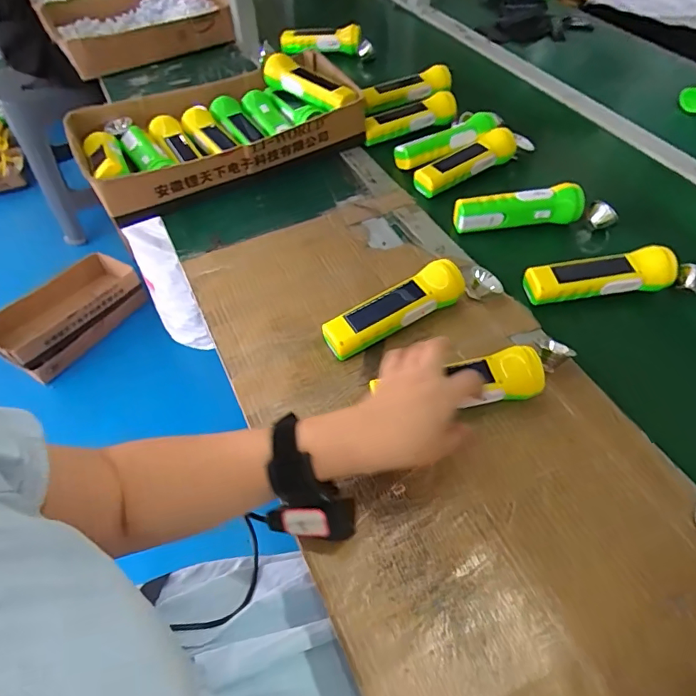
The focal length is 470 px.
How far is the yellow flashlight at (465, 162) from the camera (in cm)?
71.4
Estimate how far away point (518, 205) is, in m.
0.62
